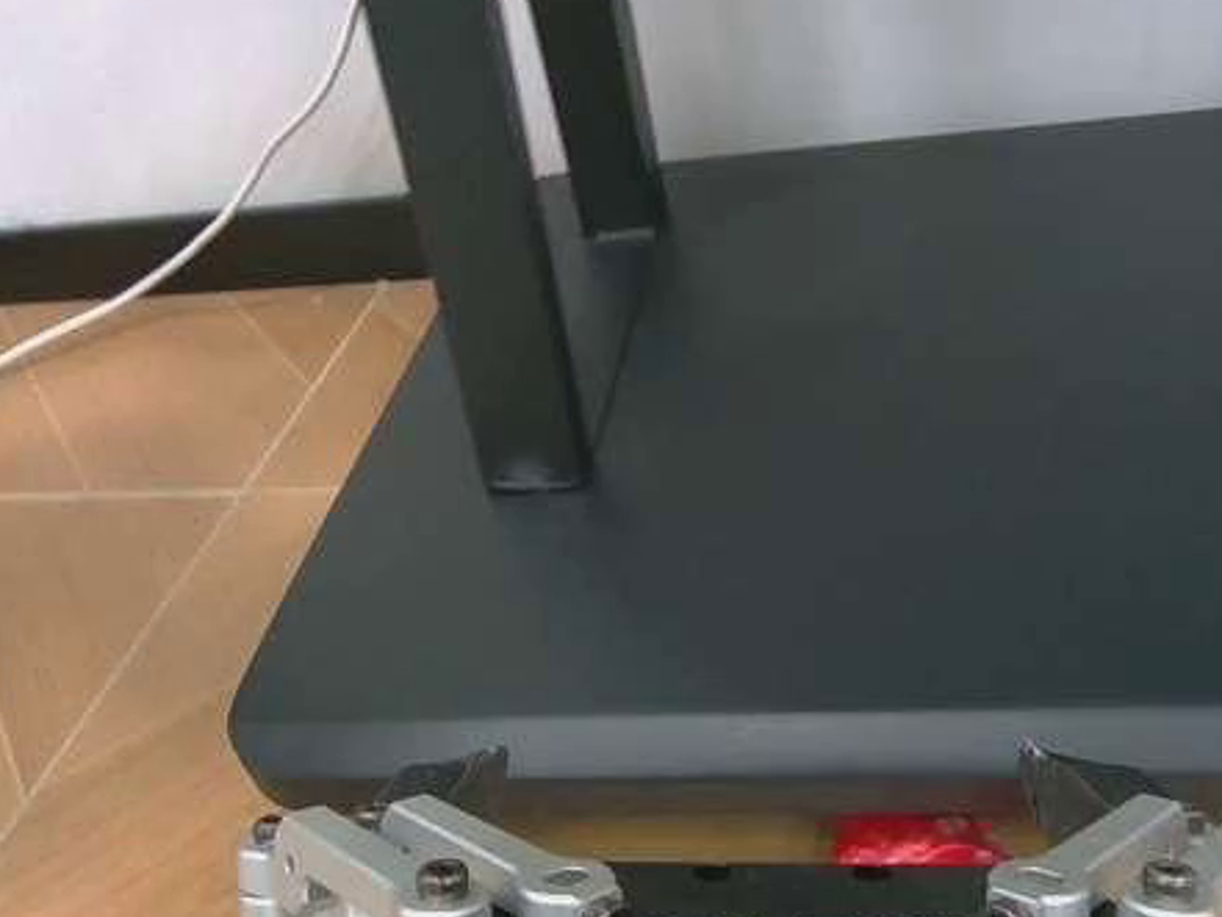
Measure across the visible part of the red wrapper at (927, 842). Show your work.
Real size ≈ 5.3 cm
Endpoints: (832, 842), (996, 842)
Size in the image = 996 − 832 = 164 px
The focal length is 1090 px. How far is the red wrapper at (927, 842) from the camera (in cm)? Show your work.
Distance = focal length × real size / size in the image = 1090 × 5.3 / 164 = 35.2 cm
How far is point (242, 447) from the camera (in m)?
0.638
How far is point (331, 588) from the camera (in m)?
0.398
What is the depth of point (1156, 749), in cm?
30.2
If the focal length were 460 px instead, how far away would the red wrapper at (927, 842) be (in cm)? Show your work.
Distance = focal length × real size / size in the image = 460 × 5.3 / 164 = 14.9 cm
